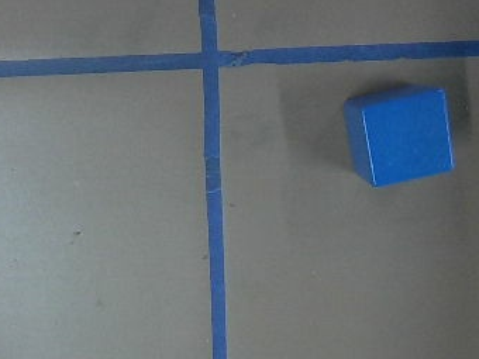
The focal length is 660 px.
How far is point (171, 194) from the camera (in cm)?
43.8
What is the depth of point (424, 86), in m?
0.420
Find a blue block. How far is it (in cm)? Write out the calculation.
Location: (397, 127)
Edge pixels: (349, 145), (449, 125)
Apparent span = √((449 − 349)² + (145 − 125)²) = 102 px
True span ≈ 6.1 cm
Distance from the camera = focal length × true span ÷ apparent span = 660 × 6.1 ÷ 102 = 39.5 cm
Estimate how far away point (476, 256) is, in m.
0.455
